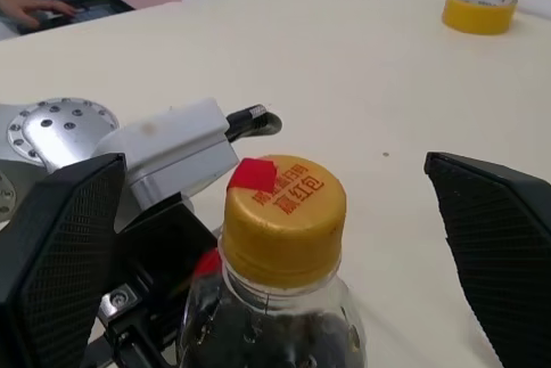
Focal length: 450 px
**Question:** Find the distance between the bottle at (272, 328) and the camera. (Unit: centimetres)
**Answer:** 10.7 centimetres

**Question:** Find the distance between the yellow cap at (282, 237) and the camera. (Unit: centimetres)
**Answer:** 9.3 centimetres

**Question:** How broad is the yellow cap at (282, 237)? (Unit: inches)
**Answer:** 1.0 inches

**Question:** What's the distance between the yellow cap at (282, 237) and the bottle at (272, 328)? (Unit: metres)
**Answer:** 0.030 metres

